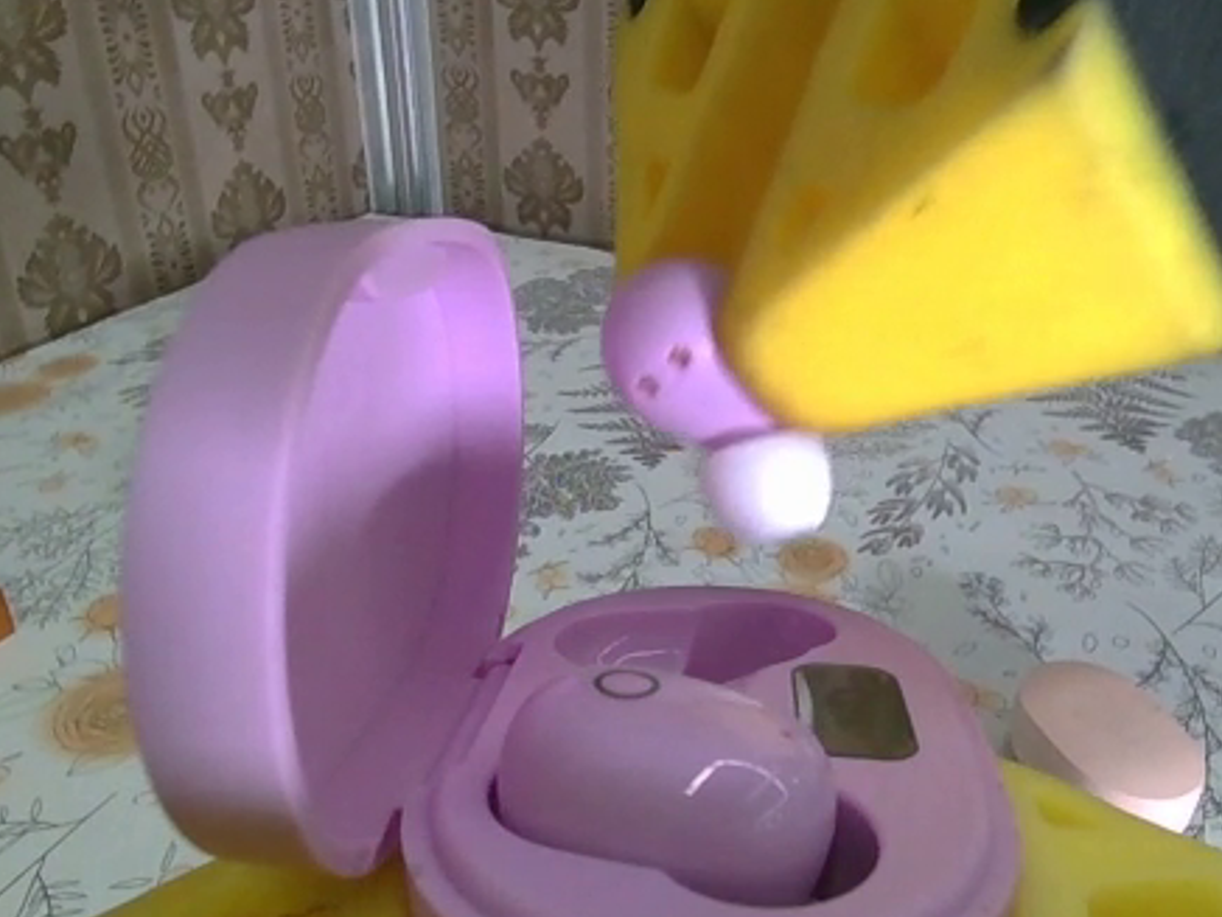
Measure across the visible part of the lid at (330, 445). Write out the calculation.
True size: about 3.6 cm
Edges: (279, 860), (359, 220)
Size in pixels = sqrt((359 - 279)^2 + (860 - 220)^2) = 645 px
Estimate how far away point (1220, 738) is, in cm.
34.2
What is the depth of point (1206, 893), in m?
0.067
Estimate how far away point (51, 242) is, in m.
0.603
